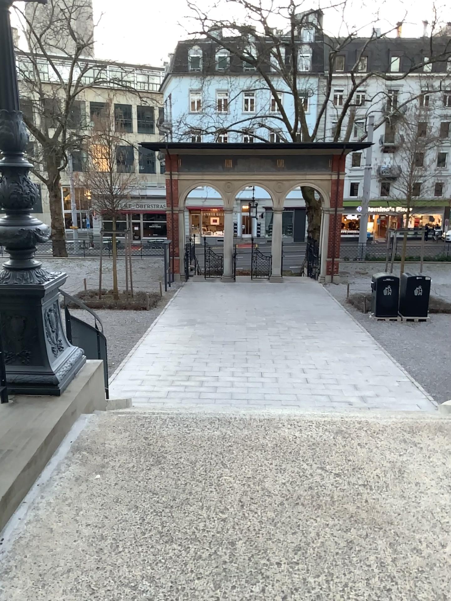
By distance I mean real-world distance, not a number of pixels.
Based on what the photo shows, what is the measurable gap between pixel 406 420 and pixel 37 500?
2377 millimetres

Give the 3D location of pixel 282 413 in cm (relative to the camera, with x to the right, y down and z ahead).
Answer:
(41, 85, 356)

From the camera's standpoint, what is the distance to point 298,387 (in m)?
4.29

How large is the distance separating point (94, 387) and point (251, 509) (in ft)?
5.87

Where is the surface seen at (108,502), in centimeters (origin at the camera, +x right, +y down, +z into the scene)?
(-59, 106, 252)

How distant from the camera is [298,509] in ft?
8.08

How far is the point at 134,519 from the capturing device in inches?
94.3

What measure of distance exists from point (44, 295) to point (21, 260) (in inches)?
11.5

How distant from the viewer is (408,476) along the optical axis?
9.01ft

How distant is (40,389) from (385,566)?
2.38 meters

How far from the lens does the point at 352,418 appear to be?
3.45 m

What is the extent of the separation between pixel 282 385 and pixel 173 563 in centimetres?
237

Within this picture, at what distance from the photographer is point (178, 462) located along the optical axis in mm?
2889

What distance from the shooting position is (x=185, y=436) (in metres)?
3.19

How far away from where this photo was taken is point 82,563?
2.12 meters

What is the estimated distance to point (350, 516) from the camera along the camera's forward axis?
2.42m

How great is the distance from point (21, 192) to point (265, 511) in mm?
2517

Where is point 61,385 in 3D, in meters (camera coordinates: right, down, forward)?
(-1.13, 0.63, 3.44)
